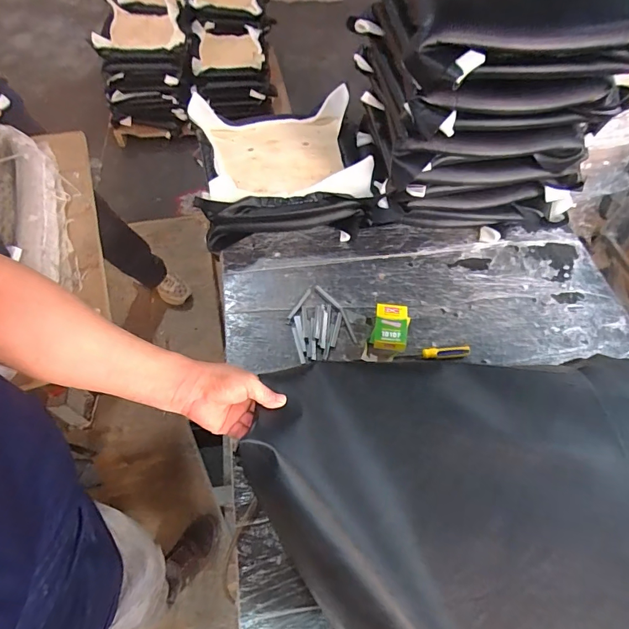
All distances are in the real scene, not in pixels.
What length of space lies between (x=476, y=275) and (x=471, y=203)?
205 millimetres

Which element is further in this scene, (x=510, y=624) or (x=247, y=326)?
(x=247, y=326)

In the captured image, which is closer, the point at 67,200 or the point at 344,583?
the point at 344,583

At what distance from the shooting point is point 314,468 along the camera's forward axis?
0.530 m

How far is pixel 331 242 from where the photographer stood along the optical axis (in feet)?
4.003

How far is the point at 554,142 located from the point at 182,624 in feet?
5.078

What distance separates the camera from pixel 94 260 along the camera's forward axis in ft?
2.512

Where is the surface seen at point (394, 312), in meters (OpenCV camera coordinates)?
(0.197, -0.006, 1.009)

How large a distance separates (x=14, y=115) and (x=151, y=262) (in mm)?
780

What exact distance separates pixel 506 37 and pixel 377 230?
0.575 metres

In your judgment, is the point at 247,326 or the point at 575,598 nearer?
the point at 575,598

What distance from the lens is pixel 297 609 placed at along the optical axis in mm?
736

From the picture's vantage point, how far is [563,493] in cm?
58.0

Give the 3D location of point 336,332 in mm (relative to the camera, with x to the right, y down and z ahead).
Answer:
(57, 46, 1051)

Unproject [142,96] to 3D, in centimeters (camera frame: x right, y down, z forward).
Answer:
(-99.8, -126.3, 238.1)

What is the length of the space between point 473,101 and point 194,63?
1882 mm

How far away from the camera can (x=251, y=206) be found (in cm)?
111.4

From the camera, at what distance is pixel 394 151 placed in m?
1.008

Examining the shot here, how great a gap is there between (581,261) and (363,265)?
0.639 metres

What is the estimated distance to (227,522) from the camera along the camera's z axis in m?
1.387

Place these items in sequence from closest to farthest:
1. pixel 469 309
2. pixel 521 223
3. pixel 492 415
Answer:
pixel 492 415
pixel 469 309
pixel 521 223

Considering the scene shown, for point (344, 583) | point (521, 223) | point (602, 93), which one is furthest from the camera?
point (521, 223)

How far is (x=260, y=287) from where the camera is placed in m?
1.127
